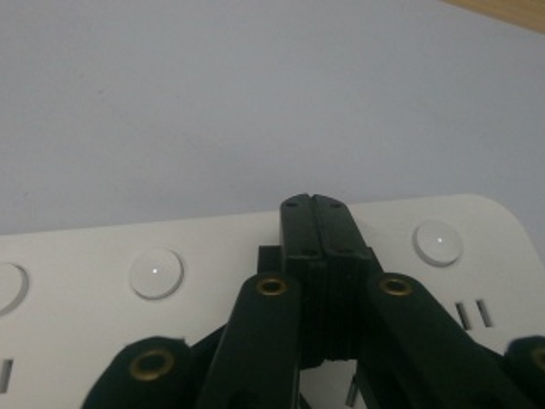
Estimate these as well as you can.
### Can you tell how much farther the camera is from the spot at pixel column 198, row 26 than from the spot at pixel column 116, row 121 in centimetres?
3.7 centimeters

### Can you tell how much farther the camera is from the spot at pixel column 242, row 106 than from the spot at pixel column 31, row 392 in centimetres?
8.9 centimeters

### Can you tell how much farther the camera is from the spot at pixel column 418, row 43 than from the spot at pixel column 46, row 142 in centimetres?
5.0 centimeters

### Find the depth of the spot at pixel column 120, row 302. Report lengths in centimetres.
10.0 centimeters

